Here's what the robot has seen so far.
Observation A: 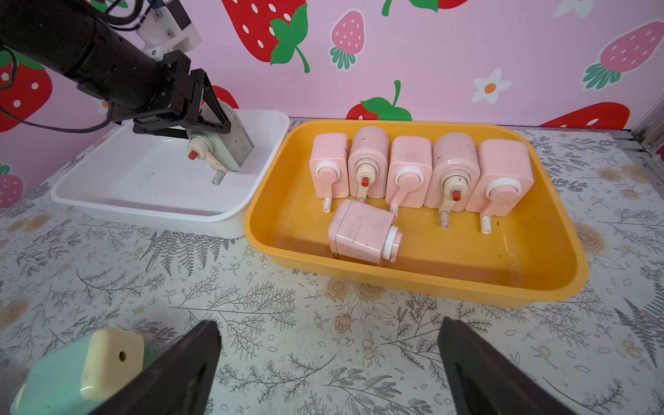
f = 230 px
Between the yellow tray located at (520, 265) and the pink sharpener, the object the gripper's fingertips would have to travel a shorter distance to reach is the pink sharpener.
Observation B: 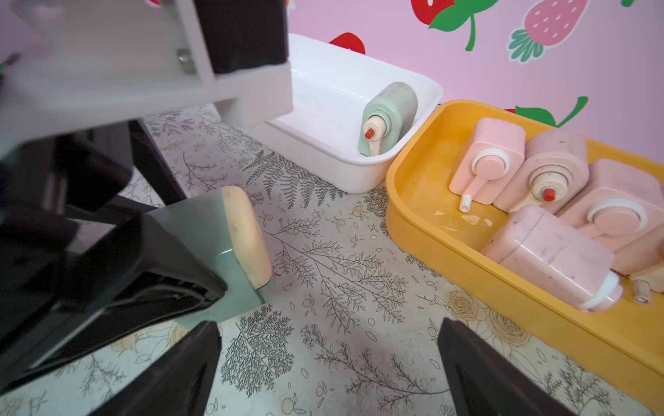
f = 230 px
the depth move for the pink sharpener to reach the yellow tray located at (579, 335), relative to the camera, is closer
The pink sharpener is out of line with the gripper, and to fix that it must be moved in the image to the left.
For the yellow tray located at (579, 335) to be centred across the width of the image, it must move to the left.
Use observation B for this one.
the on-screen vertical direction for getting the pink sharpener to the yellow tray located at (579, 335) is down
